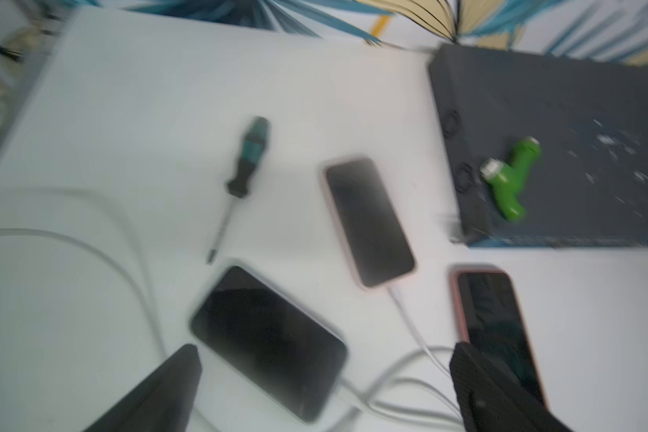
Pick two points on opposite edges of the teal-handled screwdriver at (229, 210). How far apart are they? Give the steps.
Actual size ≈ 16.9 cm
Edge pixels: (210, 263), (263, 118)
Apparent size = √((263 - 210)² + (263 - 118)²) = 154 px
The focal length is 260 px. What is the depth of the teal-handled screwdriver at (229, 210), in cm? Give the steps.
Depth = focal length × actual size / apparent size = 260 × 16.9 / 154 = 28.5 cm
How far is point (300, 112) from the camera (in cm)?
36.4
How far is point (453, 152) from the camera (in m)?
0.354
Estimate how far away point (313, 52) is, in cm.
40.9
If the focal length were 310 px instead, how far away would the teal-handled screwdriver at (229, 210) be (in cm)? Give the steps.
Depth = focal length × actual size / apparent size = 310 × 16.9 / 154 = 34.0 cm
